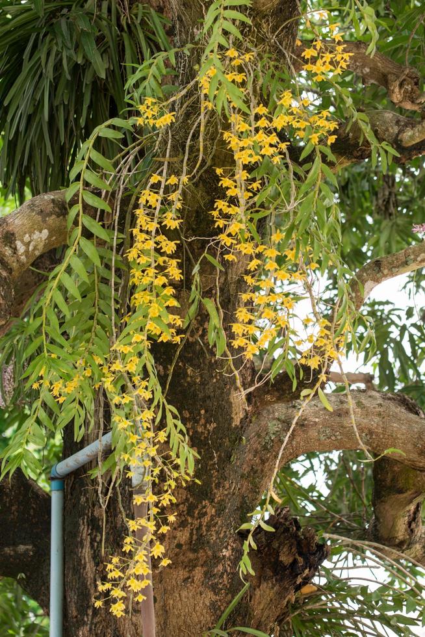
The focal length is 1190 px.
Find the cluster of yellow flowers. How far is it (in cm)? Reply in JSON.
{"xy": [151, 522], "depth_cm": 249.7}
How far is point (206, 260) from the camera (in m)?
2.995
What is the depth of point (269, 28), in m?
2.917
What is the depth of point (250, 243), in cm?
256.7
